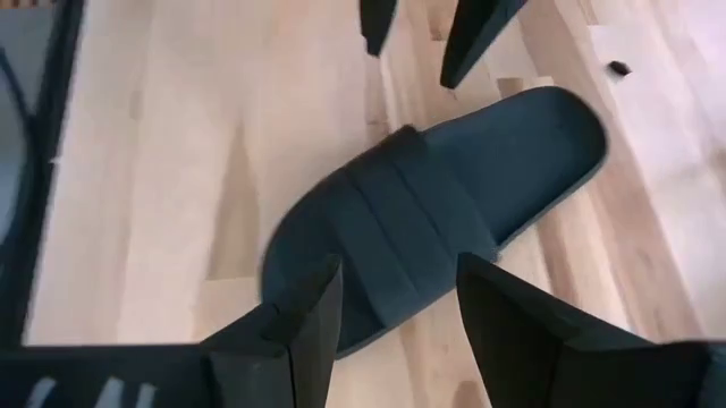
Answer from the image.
I want to know how far the surface at 494,346 is from the camera.
About 82 mm
How far does the surface at 680,153 lie from the point of view of this shot?
About 270 mm
How far off is the surface at 74,67 from whoever took this picture?
About 272 mm
i need the depth for the surface at 34,98
About 260 mm
How far away from the viewer does the surface at 236,291 sit?
About 222 mm
Where along the depth axis is the surface at 660,219, counting from the camera?
About 251 mm
